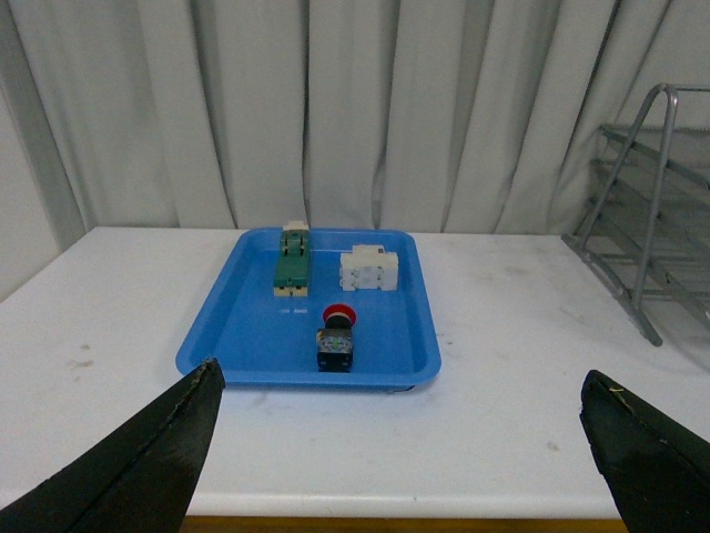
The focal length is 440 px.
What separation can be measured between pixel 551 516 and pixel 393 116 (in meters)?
0.505

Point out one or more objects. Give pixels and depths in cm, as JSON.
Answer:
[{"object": "button", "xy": [335, 339], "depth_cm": 45.6}, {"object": "blue tray", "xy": [245, 339], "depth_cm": 50.8}]

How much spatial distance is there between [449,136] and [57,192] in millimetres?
602

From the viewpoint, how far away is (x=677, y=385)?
0.466 metres

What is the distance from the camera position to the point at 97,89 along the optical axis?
0.611 metres

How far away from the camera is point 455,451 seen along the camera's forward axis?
0.387 metres

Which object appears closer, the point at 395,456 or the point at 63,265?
the point at 395,456

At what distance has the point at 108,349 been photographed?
19.19 inches

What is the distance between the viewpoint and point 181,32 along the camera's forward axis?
56.6cm

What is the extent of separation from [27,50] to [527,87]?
0.683 meters

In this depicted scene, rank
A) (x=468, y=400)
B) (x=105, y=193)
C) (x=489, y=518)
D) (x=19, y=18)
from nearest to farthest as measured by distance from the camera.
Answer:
1. (x=489, y=518)
2. (x=468, y=400)
3. (x=19, y=18)
4. (x=105, y=193)

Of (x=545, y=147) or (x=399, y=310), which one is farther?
(x=545, y=147)

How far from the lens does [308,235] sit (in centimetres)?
64.0

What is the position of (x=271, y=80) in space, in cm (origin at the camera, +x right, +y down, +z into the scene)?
(-11.2, -26.0, 59.6)

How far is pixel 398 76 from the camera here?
1.935ft

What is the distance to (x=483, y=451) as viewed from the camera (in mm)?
388

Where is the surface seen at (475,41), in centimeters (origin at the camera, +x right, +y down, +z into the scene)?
(16.2, -31.0, 58.8)

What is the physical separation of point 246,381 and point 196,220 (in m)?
0.396
